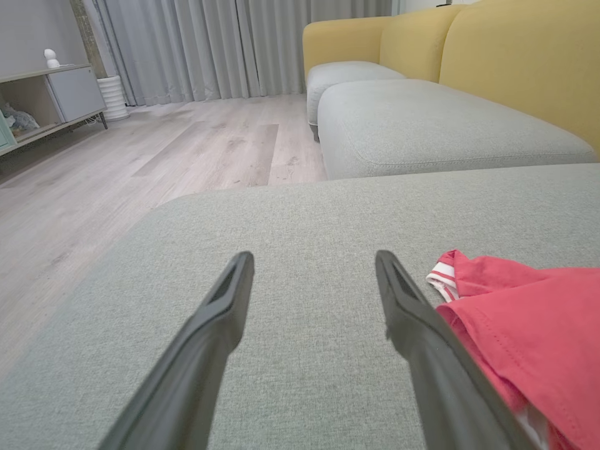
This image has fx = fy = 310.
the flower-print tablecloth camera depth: not found
foreground pick, point (159, 54) vs point (325, 94): point (325, 94)
distance camera to the folded red cloth garment: 0.16 m
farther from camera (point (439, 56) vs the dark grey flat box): not visible
point (16, 79) depth from viewpoint: 1.84 m
